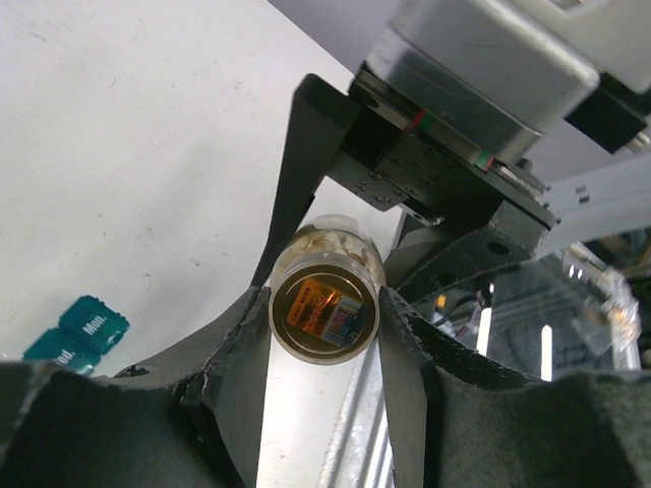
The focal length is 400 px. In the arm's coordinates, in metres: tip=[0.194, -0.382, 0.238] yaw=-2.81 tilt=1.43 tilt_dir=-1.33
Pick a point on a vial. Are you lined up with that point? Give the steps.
Vial: pixel (329, 279)
Spot straight below the gripper: (326, 296)
Offset right in the image ≈ -0.006 m
Offset up in the image ≈ 0.000 m
Image right, in the arm's axes = (cos(yaw), sin(yaw)) = (cos(-2.81), sin(-2.81)) = (-0.946, -0.326)
Image up, in the arm's axes = (-sin(yaw), cos(yaw)) = (0.326, -0.946)
Move = offset right × image right + offset up × image up = -0.006 × (-0.946, -0.326) + 0.000 × (0.326, -0.946) = (0.006, 0.002) m
New position = tip + move = (0.194, -0.382) + (0.006, 0.002) = (0.200, -0.380) m
Distance to move = √(0.006² + 0.002²) = 0.006 m
Lined up (within 0.02 m)? 0.006 < 0.02, so yes
